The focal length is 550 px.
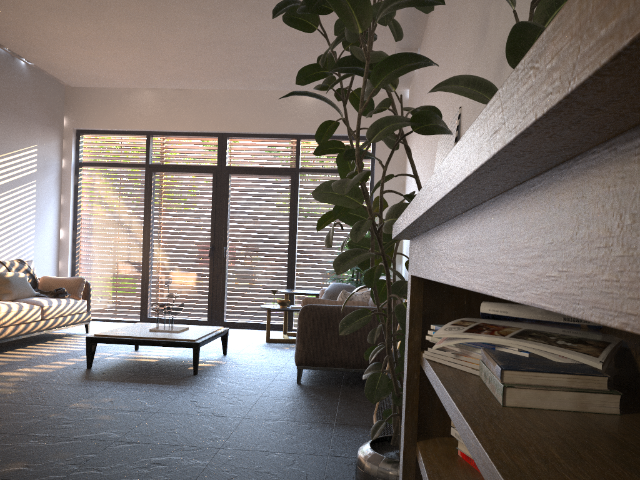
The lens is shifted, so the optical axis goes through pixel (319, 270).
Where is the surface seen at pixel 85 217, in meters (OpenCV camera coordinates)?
(-3.60, -0.81, 8.52)

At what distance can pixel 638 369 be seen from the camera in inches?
39.2

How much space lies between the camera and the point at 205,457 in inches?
115

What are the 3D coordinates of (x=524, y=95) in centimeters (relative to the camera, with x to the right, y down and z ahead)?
(10, -9, 27)

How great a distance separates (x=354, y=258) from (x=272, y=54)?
5.36 m

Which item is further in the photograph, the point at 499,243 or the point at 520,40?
the point at 520,40

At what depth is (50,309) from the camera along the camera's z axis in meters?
6.24

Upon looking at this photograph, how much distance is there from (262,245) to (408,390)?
7018 mm

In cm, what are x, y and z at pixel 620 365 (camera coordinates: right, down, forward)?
(58, 18, 107)

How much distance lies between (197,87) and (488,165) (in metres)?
8.02

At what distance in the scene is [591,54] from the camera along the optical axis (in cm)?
19

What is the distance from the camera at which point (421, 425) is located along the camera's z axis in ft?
4.79

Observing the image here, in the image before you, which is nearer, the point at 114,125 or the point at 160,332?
the point at 160,332

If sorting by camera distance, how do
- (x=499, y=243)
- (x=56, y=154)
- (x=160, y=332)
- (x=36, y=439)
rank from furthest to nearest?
(x=56, y=154)
(x=160, y=332)
(x=36, y=439)
(x=499, y=243)

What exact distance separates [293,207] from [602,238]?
7.98m

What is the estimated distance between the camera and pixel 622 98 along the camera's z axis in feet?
0.70

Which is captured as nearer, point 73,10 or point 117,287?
point 73,10

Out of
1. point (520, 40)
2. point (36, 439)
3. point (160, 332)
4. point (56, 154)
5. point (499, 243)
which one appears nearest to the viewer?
point (499, 243)

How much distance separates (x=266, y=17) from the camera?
5.42 metres

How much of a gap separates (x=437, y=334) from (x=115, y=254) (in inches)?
319

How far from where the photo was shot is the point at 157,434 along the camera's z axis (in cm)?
327

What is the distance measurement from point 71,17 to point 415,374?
577 cm

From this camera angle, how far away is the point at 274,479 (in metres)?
2.67
